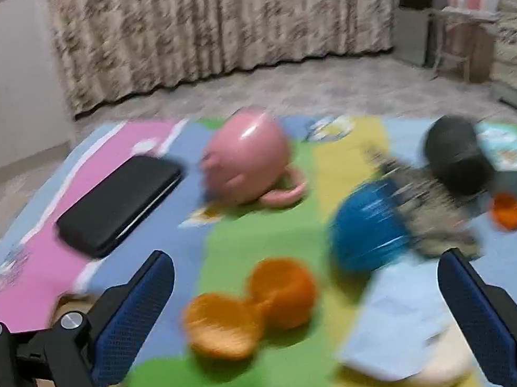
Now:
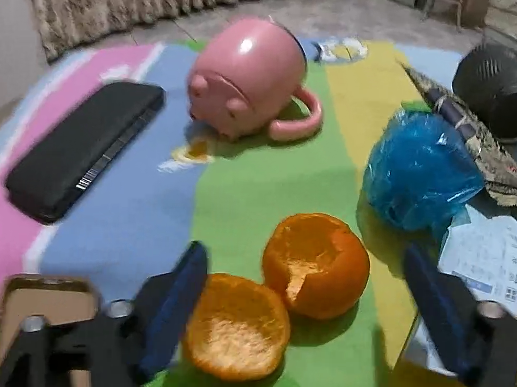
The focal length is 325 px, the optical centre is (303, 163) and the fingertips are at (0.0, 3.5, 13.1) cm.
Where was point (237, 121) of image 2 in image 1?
[238, 193]
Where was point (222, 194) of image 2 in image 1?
[224, 244]
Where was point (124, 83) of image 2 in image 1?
[152, 156]
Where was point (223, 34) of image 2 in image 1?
[231, 121]
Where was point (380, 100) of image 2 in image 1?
[351, 173]
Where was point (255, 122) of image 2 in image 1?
[251, 193]
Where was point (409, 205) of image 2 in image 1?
[355, 253]
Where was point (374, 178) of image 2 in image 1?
[330, 234]
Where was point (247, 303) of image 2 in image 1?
[231, 312]
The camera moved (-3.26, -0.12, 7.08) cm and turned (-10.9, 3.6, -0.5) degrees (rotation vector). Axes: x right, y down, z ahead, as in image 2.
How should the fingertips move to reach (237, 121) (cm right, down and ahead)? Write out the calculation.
Same point in image 1: (238, 193)
Lens distortion: small
With the camera's turn undone = (238, 193) rotated by (10.9, -3.6, 0.5) degrees = (216, 130)
Shift in x = 216 - 237 = -21 px
Pixels from centre = 216 - 303 = -87 px
Depth = (focal length × move right - pixels from centre × move ahead) / shift = (325 × (-3.26) - (-87) × 7.08) / (-21) = (-1059.5 - (-615.96)) / (-21) = -443.54 / (-21) = 21.1 cm
Right of the camera = (x - centre x) × depth / focal length = (237 - 303) × 21.1 / 325 = -4.3 cm
Down from the camera = (y - centre y) × depth / focal length = (121 - 163) × 21.1 / 325 = -2.7 cm
Offset = (right, down, depth) - fingertips = (-4.3, -2.7, 21.1) - (0.0, 3.5, 13.1) = (-4.3, -6.2, 8.0) cm
If I closed now, would that point be between the fingertips? no
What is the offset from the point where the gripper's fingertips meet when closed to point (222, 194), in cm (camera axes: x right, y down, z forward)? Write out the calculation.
Same point in image 1: (224, 244)
Lens distortion: too large to triangulate
Estimated depth ≈ 19.0 cm
Right of the camera ≈ -4.9 cm
Down from the camera ≈ 1.9 cm
Offset = (right, down, depth) - fingertips = (-4.9, 1.9, 19.0) - (0.0, 3.5, 13.1) = (-4.9, -1.6, 5.9) cm
If I closed now, would that point be between the fingertips? no
